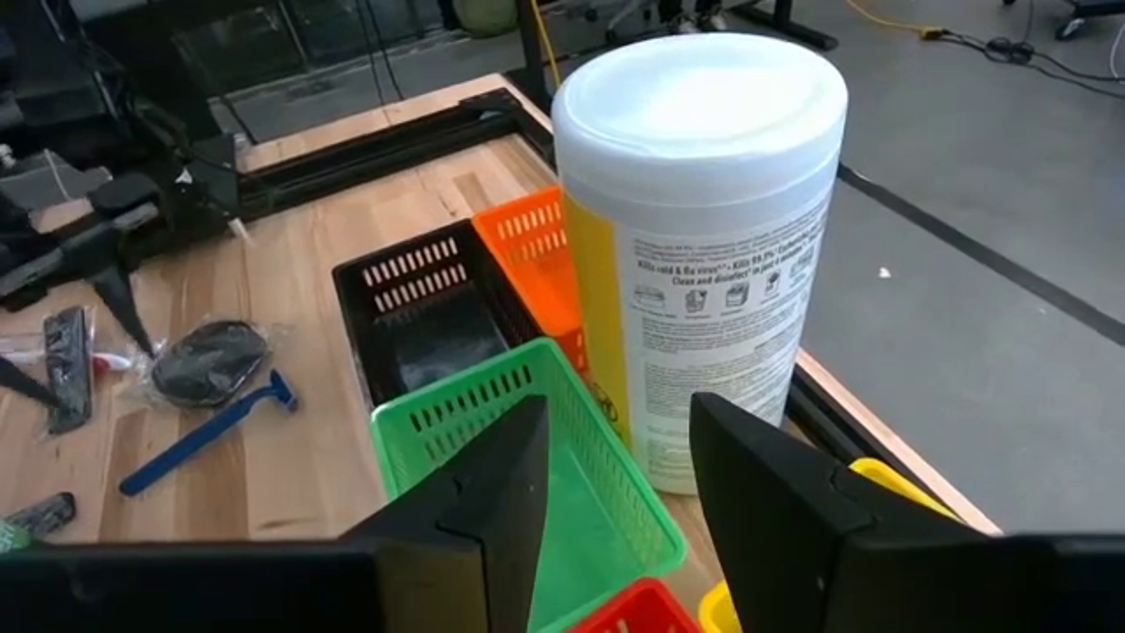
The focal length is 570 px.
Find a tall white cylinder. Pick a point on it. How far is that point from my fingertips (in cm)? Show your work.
Where the fingertips would meet: at (628, 413), depth ≈ 10.9 cm
Tall white cylinder: at (705, 229), depth ≈ 19.0 cm
Forward = object depth - fingertip depth = 19.0 - 10.9 = 8.1 cm
Right of the fingertips ≈ 3.4 cm
Down from the fingertips ≈ -4.7 cm
Distance = √(forward² + right² + down²) = √(8.1² + 3.4² + (-4.7)²) = 10.0 cm
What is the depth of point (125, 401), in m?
0.424
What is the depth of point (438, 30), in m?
3.490
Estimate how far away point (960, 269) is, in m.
1.593
